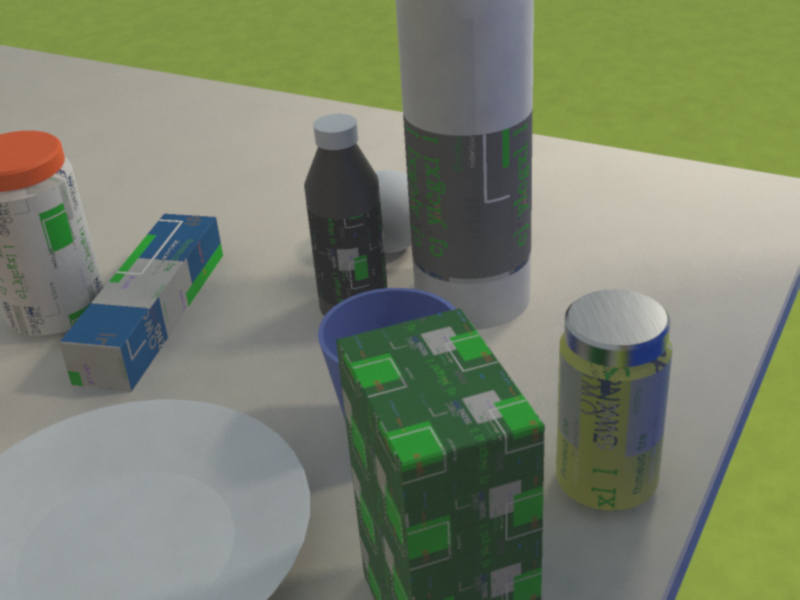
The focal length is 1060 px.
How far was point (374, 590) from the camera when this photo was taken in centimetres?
56.2

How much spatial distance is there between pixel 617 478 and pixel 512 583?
13.3 cm

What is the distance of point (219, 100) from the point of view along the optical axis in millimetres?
1146

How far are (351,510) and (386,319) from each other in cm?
12.4

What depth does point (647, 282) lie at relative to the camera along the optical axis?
0.81 meters

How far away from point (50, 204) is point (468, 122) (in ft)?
0.98

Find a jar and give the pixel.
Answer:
(612, 398)

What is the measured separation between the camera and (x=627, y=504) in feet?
1.98

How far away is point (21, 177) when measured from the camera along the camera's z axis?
721mm

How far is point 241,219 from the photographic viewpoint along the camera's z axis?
3.039ft

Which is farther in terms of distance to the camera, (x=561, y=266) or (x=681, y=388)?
(x=561, y=266)

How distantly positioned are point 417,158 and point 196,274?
0.22 meters

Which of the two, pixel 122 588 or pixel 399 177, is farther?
pixel 399 177

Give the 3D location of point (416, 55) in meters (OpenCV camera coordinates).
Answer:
(0.010, -0.154, 0.667)

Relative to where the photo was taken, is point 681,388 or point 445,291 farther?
point 445,291

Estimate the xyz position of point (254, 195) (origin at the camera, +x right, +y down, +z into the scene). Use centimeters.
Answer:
(-13.2, -9.5, 96.1)

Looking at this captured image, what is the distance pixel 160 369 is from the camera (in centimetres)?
75.4

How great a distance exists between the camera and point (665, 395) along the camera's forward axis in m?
0.58
